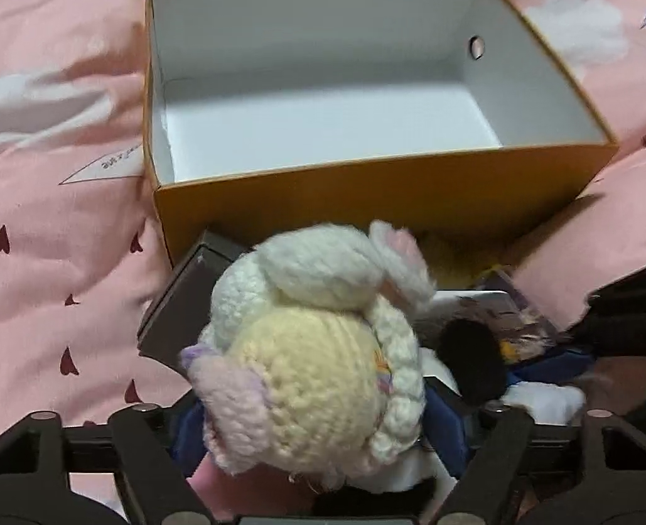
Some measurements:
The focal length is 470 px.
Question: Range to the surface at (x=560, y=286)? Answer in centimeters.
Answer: Estimated at 27.7 cm.

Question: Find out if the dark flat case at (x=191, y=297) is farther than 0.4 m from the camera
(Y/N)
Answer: N

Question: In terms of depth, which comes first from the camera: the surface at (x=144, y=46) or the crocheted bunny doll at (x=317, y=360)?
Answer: the crocheted bunny doll at (x=317, y=360)

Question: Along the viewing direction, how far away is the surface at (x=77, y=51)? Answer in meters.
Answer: Approximately 0.301 m.

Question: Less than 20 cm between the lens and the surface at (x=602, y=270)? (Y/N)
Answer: N

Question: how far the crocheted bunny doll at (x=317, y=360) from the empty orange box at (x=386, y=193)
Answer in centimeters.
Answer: About 16.0 cm.

